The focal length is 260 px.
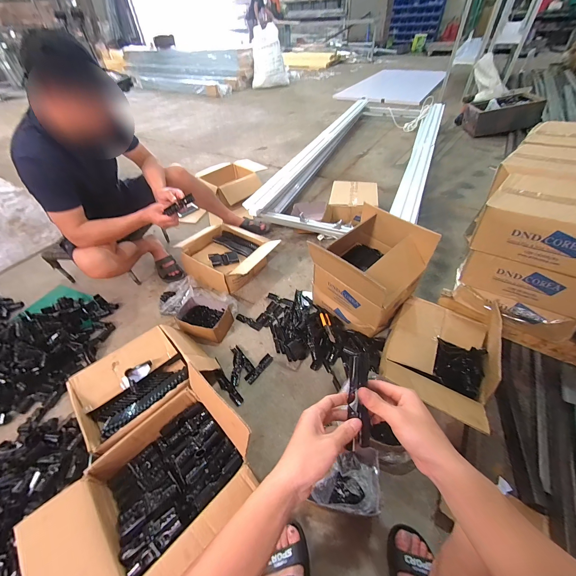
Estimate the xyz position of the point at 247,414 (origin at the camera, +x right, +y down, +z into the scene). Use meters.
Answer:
(-0.134, 0.419, 0.869)

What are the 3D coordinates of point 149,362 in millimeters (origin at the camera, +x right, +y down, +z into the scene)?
(-475, 257, 900)

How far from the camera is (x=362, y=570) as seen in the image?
61.3 centimetres

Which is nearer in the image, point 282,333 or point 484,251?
point 484,251

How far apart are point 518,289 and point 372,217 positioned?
50.5 cm

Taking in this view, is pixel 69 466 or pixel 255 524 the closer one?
pixel 255 524

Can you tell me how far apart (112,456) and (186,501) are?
0.253m

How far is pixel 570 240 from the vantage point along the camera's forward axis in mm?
611

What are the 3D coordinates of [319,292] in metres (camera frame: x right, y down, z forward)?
(0.129, 0.019, 1.080)

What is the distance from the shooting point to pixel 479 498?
29.8 centimetres

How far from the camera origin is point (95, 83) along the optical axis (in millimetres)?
826

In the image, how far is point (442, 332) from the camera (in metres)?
0.900

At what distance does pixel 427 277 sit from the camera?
1.278 m

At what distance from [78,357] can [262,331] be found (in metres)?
0.720

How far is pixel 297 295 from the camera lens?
3.991 feet

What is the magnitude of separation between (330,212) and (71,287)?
1.409 metres

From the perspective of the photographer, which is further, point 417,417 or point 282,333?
point 282,333

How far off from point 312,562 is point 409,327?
699 millimetres

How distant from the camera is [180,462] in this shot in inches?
26.89

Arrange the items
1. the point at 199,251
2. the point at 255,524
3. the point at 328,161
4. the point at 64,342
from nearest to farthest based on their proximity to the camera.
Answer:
the point at 255,524, the point at 64,342, the point at 199,251, the point at 328,161

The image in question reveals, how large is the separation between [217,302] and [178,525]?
737mm

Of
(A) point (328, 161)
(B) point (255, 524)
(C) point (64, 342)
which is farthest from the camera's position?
(A) point (328, 161)

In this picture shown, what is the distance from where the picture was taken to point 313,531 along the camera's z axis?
0.671 meters
